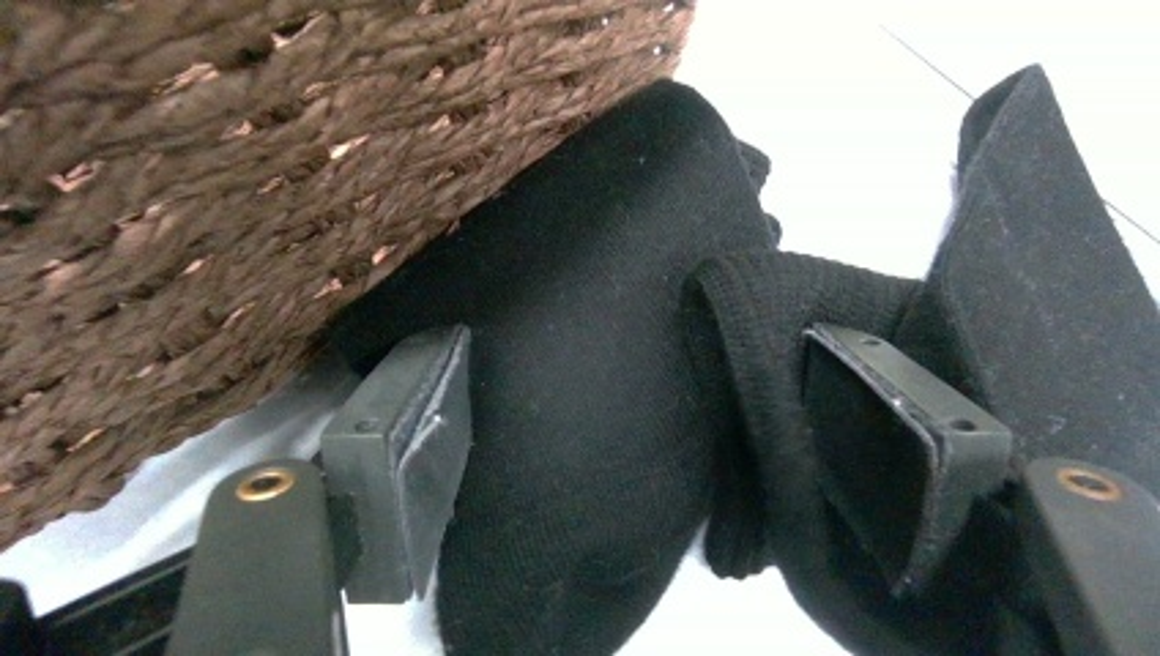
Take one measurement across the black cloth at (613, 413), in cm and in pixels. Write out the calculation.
Physical span ≈ 6.1 cm
Edge pixels: (464, 222), (700, 524)
Span in pixels = √((700 - 464)² + (524 - 222)²) = 383 px
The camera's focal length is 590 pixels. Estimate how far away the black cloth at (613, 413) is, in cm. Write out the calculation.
Distance from the camera = focal length · physical span / span in pixels = 590 · 6.1 / 383 = 9.4 cm
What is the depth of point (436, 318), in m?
0.09
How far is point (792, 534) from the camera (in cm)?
8.9
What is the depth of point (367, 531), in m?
0.07
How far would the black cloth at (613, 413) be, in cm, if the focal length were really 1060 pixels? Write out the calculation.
Distance from the camera = focal length · physical span / span in pixels = 1060 · 6.1 / 383 = 16.9 cm
